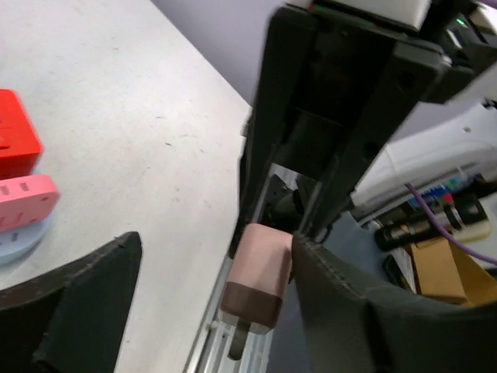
Input: For reaching the red cube adapter at pixel (x=3, y=146), does the pink plastic plug at pixel (x=3, y=205) go up or down in the picture? Answer in JSON.
Output: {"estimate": "up"}
Input: which way from the pink plastic plug at pixel (x=3, y=205) is the gripper in the image, left or right? Answer in JSON.
Output: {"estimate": "right"}
Input: Could you check whether the gripper is right or left of the red cube adapter at pixel (x=3, y=146) in this image? Answer in JSON.
Output: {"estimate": "right"}
